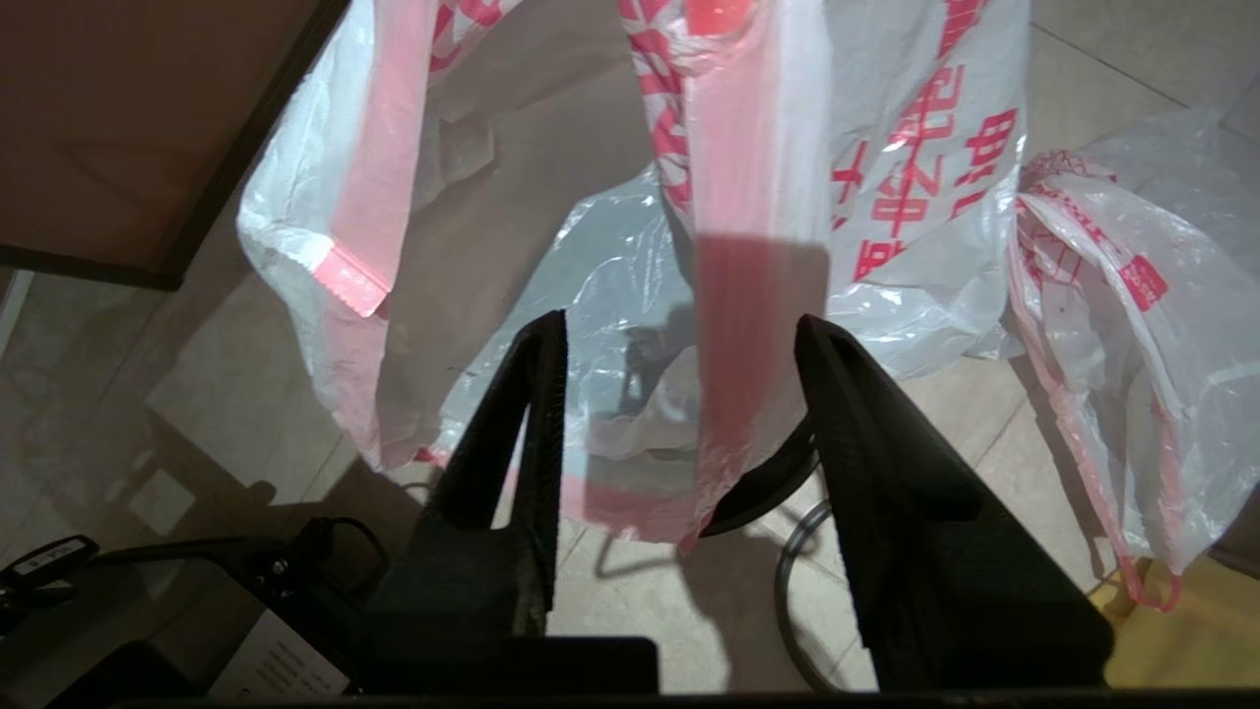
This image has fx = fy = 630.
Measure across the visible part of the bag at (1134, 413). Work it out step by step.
Actual size ~ 43.1 cm
Endpoints: (1134, 128), (1134, 598)
Size in pixels = 598 - 128 = 470 px
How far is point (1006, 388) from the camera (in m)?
0.641
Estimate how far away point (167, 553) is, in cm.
52.2
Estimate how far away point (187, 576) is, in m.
0.522
